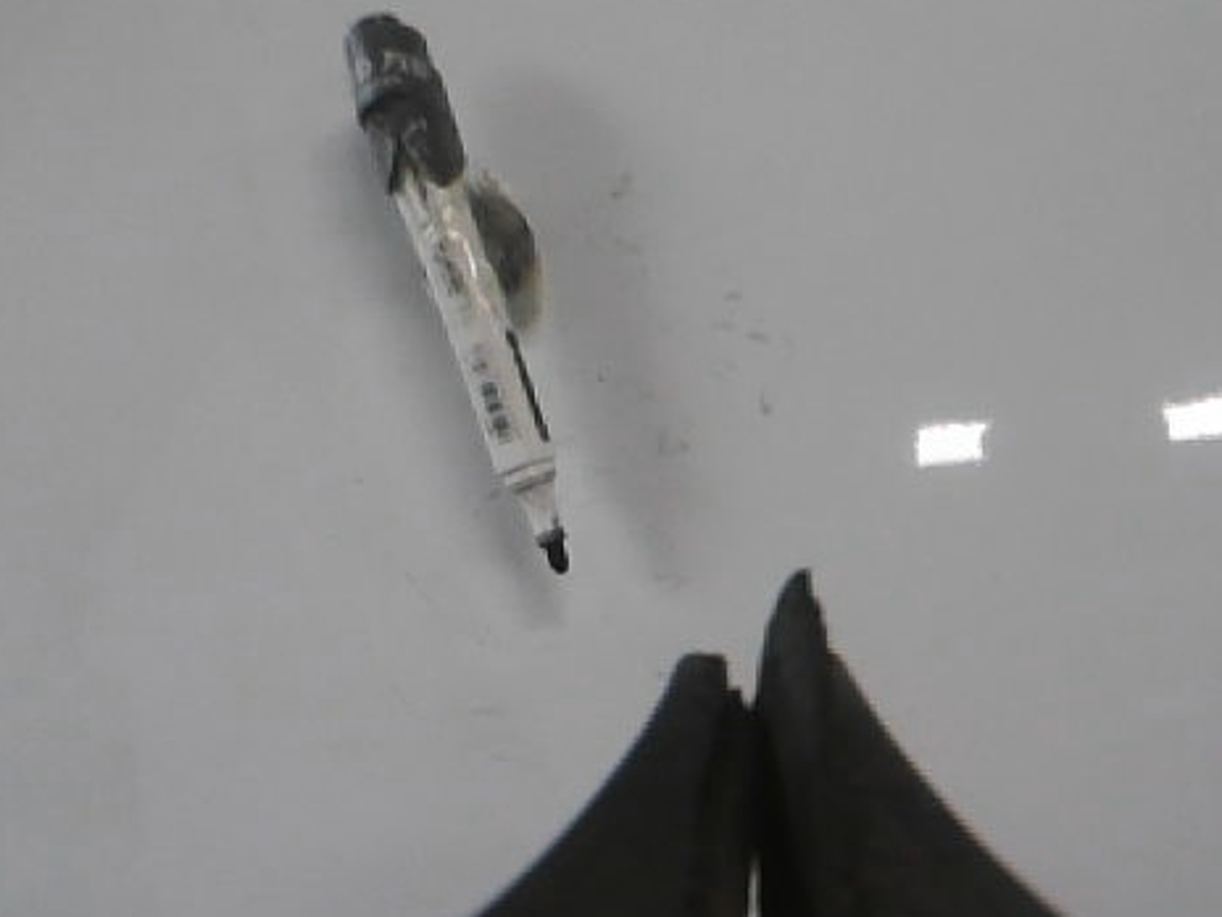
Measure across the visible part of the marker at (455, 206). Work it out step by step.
Actual size ~ 11.4 cm
Endpoints: (381, 15), (555, 459)
Size in pixels = sqrt((555 - 381)**2 + (459 - 15)**2) = 477 px
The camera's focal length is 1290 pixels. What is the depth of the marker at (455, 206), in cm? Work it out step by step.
Distance = focal length * actual size / size in pixels = 1290 * 11.4 / 477 = 30.8 cm
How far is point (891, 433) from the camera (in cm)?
32.6
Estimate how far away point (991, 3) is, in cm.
33.1
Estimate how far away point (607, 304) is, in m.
0.332
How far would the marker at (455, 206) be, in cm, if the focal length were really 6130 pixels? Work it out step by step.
Distance = focal length * actual size / size in pixels = 6130 * 11.4 / 477 = 146.5 cm
